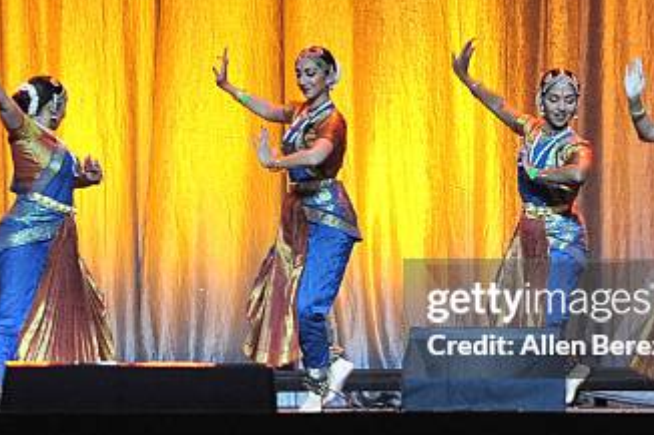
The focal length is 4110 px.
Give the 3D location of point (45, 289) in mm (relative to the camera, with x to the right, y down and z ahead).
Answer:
(-1054, 270, 15371)

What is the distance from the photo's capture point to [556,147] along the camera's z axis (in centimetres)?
1495

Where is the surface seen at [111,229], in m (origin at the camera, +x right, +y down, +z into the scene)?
(-0.96, 0.05, 18.33)

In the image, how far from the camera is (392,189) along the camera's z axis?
18340 mm

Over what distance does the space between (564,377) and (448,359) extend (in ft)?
1.25

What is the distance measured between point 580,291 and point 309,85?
217 cm

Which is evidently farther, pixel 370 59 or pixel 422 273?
pixel 370 59

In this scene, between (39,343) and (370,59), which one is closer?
(39,343)

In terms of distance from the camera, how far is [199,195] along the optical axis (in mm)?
18250

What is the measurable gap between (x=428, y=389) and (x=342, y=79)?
19.1ft

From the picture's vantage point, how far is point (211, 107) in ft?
60.0

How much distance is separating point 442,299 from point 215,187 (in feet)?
16.7

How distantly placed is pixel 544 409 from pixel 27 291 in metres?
3.60

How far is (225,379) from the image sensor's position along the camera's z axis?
40.0 feet

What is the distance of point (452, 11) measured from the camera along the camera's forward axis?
59.7 ft

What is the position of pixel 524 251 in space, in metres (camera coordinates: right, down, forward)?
(0.71, 0.12, 14.84)

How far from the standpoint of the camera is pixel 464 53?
15210 millimetres

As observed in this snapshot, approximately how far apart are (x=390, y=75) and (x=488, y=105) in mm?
2831

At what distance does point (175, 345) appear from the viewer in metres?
18.3

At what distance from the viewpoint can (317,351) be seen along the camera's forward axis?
49.5 ft

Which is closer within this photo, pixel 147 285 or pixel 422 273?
pixel 422 273
